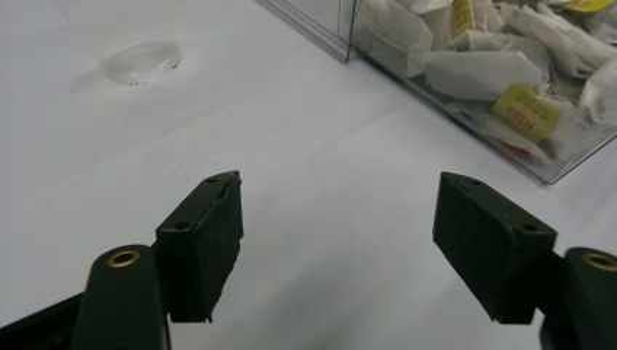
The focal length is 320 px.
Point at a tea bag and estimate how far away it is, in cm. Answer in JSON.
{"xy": [470, 76], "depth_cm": 15.9}
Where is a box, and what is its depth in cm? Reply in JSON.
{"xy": [508, 63], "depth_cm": 14.1}
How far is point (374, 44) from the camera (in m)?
0.199
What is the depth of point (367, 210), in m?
0.151
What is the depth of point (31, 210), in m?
0.149
